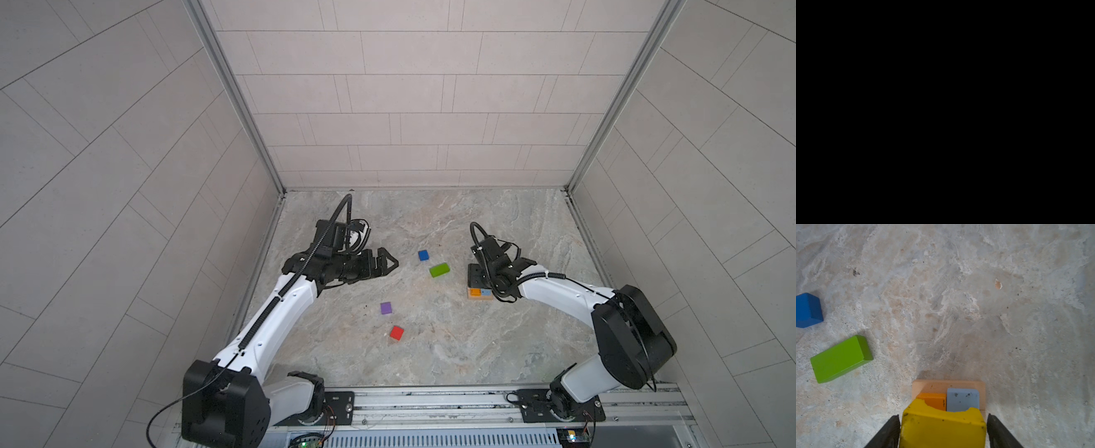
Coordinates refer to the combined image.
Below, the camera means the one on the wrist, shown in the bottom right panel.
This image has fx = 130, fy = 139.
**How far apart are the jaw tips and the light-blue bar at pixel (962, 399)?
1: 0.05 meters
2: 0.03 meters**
2: 0.03 meters

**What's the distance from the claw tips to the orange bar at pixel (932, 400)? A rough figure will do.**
0.03 meters

